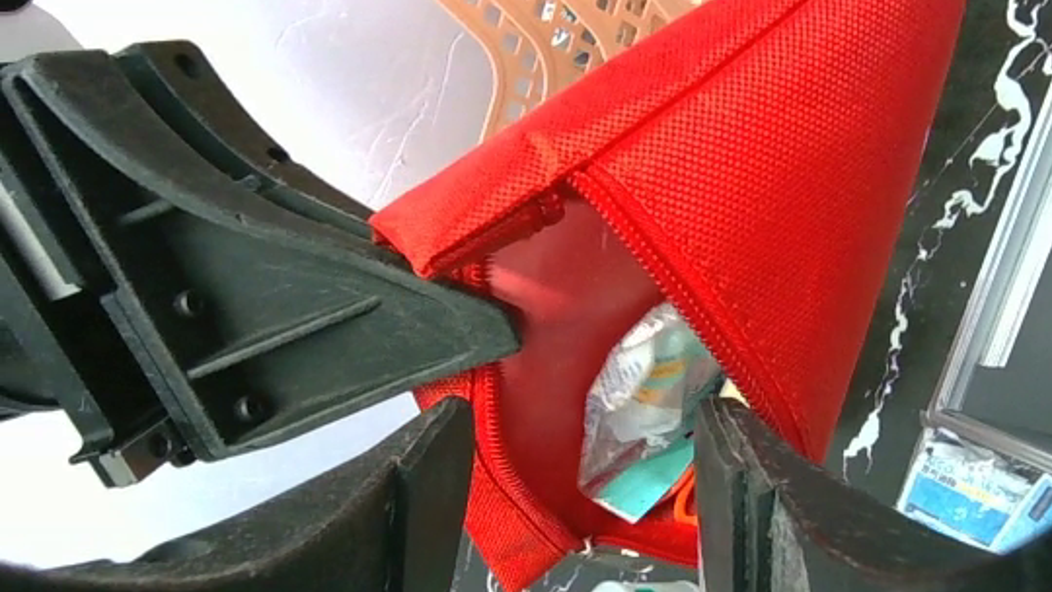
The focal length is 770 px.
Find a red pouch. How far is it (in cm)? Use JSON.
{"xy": [725, 170], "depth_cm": 14.7}
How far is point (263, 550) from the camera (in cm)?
7.2
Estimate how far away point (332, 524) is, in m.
0.080
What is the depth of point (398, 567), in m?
0.090
